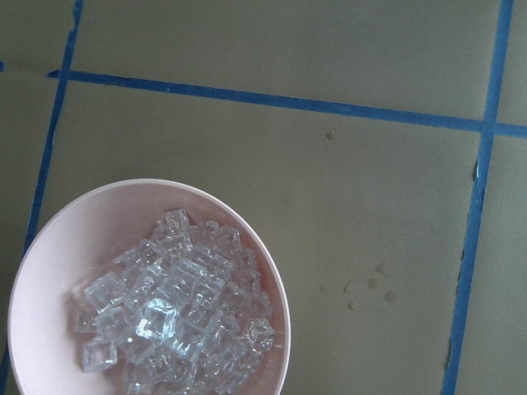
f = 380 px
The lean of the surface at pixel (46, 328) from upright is 14°.
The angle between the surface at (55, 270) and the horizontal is 75°.
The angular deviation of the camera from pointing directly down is 9°.
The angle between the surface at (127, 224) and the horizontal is 65°.
